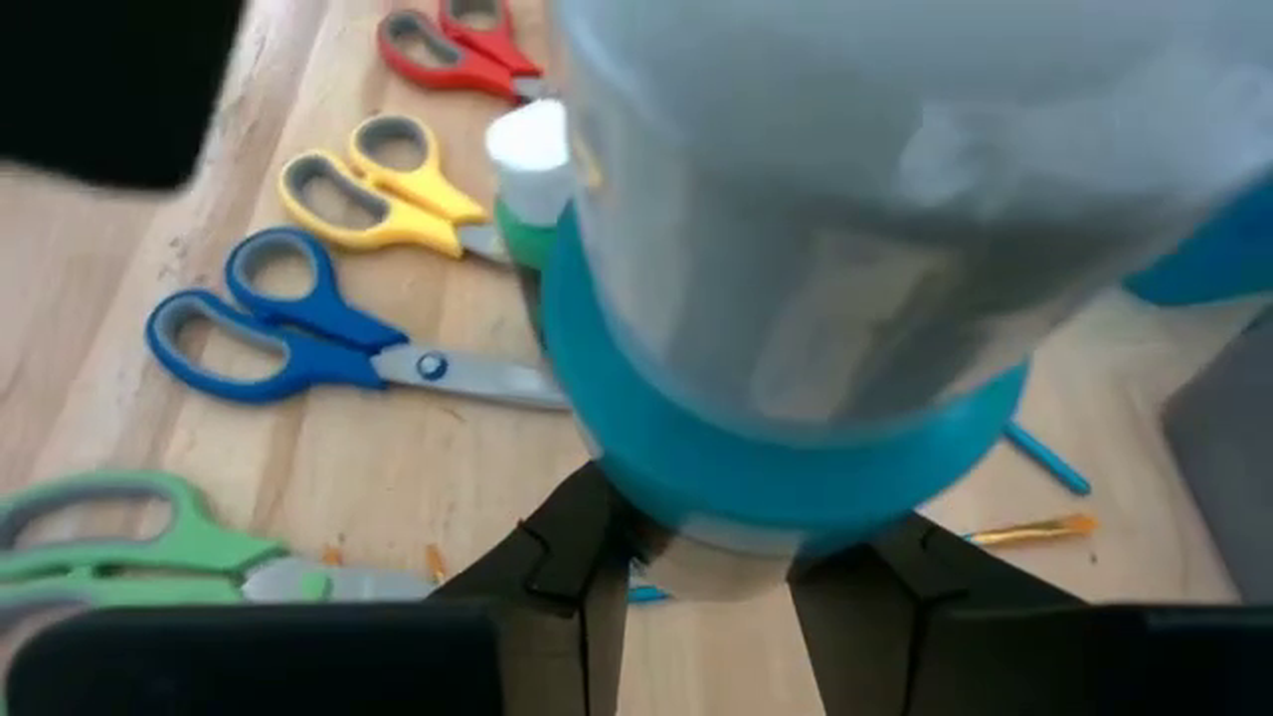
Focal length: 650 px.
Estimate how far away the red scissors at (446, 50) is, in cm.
33.4
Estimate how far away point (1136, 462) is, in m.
0.218
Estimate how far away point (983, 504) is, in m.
0.213
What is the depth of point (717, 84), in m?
0.038
